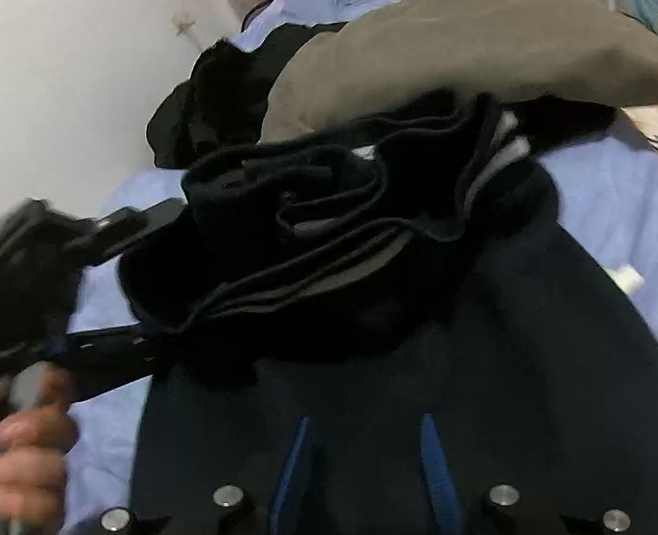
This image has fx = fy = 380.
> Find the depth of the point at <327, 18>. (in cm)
about 99.2 cm
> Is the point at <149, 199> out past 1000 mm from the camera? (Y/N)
N
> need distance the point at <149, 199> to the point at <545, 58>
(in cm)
about 51.3 cm
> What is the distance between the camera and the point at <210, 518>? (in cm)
about 6.4 cm
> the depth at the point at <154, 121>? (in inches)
about 39.4 in
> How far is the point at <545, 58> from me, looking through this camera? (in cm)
about 29.4 cm
